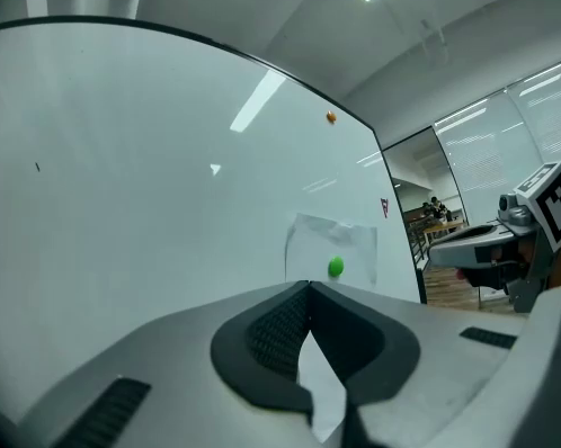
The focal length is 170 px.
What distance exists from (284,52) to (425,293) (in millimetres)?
2549

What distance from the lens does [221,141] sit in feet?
0.629

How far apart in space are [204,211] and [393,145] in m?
2.757

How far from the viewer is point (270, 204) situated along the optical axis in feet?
0.710

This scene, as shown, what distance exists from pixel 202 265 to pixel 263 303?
97 millimetres

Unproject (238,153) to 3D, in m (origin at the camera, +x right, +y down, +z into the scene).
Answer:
(-0.055, -0.087, 0.202)

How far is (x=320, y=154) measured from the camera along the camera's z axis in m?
0.300

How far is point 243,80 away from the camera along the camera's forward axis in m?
0.226

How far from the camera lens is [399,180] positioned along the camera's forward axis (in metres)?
2.332

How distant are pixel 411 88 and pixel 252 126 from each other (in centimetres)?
281.3

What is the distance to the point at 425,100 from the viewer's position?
4.586 ft

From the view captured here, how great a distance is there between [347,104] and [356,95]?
222 mm

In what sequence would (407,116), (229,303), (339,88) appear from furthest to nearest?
(339,88), (407,116), (229,303)

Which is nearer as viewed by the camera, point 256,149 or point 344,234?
point 256,149

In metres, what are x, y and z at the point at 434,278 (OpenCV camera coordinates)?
(2.982, 1.222, 2.541)

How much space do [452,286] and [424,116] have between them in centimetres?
284.0

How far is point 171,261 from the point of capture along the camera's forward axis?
0.144 metres

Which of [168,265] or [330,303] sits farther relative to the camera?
[168,265]

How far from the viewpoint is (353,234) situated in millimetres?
304

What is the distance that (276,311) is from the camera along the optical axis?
3.23 inches

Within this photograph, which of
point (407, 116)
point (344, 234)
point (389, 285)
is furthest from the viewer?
point (407, 116)

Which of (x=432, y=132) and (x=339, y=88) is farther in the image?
(x=339, y=88)

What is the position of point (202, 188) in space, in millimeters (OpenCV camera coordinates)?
(-83, -35, 172)
